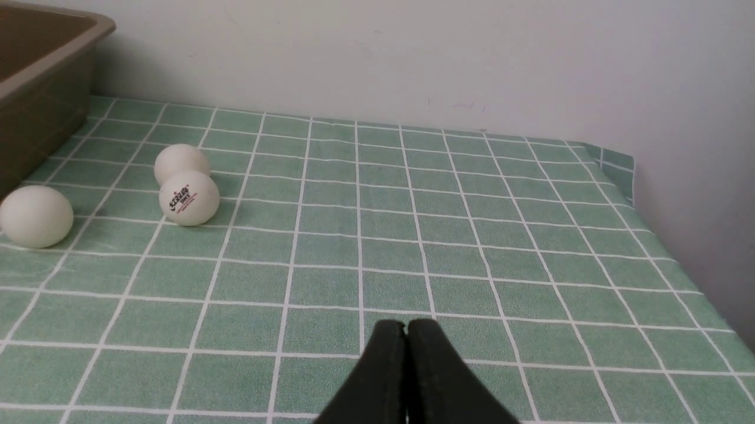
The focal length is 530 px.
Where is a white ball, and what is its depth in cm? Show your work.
Position in the image: (35, 208)
Edge pixels: (36, 185), (36, 248)
Span in pixels = 248 - 185 = 63 px
Actual span ≈ 3.9 cm
Depth = focal length * actual span / span in pixels = 530 * 3.9 / 63 = 32.8 cm
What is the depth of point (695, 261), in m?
0.714
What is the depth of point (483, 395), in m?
0.083
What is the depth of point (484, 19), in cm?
51.7
